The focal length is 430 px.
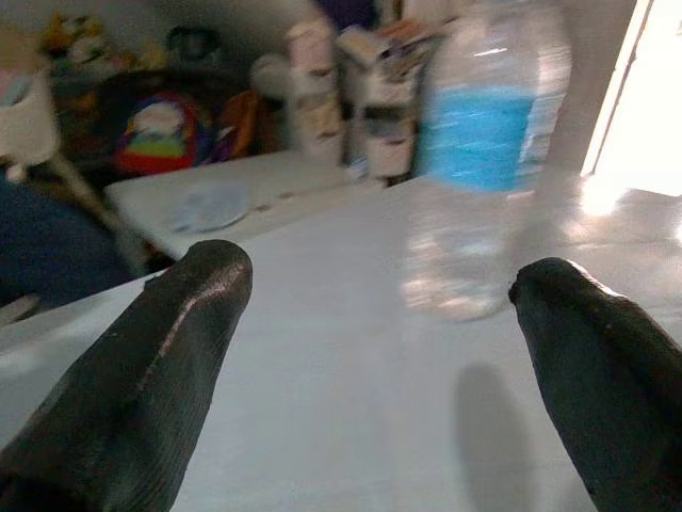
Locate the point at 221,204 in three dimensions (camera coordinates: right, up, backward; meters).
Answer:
(-0.283, 0.111, -1.020)

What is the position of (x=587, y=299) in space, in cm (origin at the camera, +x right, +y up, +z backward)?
(4.6, -0.9, -8.0)

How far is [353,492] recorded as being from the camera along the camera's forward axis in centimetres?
17.2

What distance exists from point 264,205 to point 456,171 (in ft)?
2.883

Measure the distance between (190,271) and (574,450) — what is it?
0.079 meters

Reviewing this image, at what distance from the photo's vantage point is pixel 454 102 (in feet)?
0.698

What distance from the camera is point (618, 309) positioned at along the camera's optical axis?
0.245ft

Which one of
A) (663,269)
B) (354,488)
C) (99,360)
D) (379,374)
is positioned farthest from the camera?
(663,269)

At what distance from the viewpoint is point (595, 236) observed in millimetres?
436

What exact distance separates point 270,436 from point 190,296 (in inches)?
5.45

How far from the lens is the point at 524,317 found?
0.098 m

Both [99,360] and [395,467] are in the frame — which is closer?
[99,360]

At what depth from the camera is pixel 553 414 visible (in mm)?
85

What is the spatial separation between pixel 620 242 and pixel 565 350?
1.358ft

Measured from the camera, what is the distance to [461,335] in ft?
0.858

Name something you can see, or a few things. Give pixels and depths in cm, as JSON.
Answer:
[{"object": "bottle", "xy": [484, 160], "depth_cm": 21.6}]

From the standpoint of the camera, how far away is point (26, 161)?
3.671 ft

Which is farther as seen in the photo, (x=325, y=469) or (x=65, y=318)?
(x=65, y=318)
